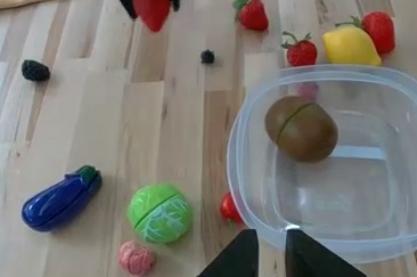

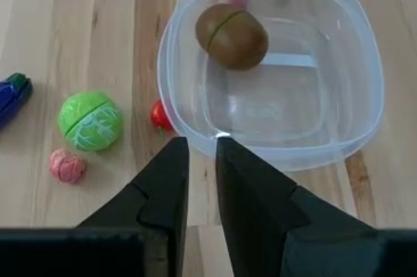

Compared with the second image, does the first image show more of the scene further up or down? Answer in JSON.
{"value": "up"}
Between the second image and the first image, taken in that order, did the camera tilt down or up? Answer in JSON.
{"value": "up"}
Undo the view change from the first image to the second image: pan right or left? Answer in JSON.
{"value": "left"}
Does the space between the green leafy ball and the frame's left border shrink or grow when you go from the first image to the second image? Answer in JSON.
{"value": "shrink"}
